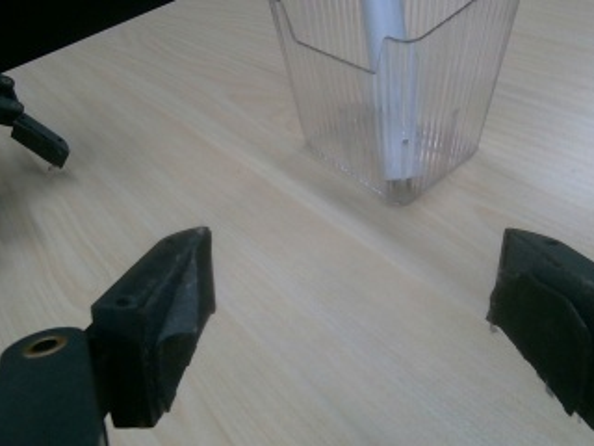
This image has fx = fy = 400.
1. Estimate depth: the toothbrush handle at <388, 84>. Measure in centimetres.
roughly 18.9 centimetres
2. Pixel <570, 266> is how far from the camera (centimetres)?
roughly 7.3 centimetres
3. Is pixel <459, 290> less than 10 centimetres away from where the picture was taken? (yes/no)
no
